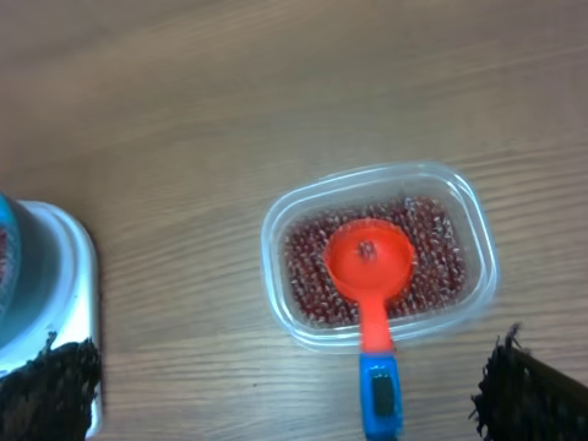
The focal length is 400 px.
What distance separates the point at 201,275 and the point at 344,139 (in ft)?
0.614

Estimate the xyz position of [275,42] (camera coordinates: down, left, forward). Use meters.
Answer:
(-0.192, 0.020, 0.427)

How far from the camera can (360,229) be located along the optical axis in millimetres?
315

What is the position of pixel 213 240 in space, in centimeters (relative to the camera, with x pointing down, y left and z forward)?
(1.9, 7.6, 38.0)

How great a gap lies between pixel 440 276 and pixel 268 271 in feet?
0.429

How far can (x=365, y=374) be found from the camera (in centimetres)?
24.3

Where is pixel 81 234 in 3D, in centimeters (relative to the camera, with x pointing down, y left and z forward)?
(1.4, 20.6, 38.5)

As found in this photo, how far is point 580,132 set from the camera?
0.343 m

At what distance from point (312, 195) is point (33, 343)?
28.5cm

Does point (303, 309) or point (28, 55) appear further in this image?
point (28, 55)

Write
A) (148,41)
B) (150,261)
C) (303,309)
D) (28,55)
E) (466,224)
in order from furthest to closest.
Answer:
1. (28,55)
2. (148,41)
3. (150,261)
4. (303,309)
5. (466,224)

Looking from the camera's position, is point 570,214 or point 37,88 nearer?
point 570,214

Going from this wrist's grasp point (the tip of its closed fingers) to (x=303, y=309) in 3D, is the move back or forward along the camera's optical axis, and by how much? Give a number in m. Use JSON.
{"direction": "forward", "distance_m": 0.216}

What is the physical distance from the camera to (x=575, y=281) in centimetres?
31.3

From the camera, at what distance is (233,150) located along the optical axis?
401 millimetres

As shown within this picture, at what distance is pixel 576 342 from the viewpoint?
302mm

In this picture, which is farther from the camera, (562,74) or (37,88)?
(37,88)

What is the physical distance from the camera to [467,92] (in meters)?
0.372

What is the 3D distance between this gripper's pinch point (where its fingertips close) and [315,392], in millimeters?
257

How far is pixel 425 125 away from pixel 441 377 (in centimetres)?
22.1

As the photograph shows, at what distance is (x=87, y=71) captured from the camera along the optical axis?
46.5cm

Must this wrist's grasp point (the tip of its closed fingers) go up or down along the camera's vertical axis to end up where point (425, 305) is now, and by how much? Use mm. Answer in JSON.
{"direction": "down", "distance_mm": 30}

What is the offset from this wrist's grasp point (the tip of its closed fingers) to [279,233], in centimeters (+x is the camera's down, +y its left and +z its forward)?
(-2.4, 1.1, 21.3)

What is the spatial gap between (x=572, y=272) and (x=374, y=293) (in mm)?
174

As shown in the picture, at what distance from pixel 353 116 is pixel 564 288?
232 millimetres

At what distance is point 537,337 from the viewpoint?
308 mm

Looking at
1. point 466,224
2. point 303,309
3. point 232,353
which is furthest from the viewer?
point 232,353
